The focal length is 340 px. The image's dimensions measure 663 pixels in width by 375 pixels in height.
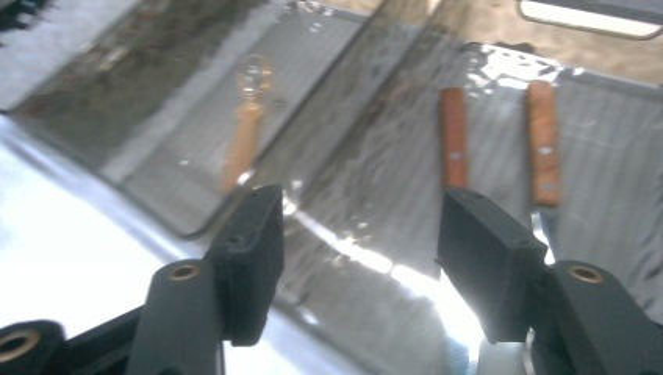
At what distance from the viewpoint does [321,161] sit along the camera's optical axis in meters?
0.225

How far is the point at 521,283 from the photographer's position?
0.069 meters

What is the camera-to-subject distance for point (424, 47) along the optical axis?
0.675 feet

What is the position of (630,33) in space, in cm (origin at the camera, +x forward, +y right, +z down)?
(21.9, 19.4, -10.0)

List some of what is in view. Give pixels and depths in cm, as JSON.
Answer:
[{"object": "pale wooden utensil", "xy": [243, 141], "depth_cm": 26.6}]

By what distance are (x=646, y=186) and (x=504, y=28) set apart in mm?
148

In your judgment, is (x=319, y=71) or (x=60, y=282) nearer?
(x=60, y=282)

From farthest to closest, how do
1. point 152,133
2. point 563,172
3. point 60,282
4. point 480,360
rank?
point 152,133 → point 60,282 → point 563,172 → point 480,360

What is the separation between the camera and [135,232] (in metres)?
0.251

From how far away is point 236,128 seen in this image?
10.92 inches

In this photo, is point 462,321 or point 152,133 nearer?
point 462,321

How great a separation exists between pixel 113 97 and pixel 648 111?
1.279 feet

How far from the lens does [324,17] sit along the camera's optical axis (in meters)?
0.335

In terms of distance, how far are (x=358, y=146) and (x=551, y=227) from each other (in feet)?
0.414

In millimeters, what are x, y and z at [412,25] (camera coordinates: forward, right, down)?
(259, 62, -124)

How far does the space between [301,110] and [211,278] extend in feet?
0.419

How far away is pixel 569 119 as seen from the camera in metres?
0.235

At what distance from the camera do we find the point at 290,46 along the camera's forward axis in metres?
0.322
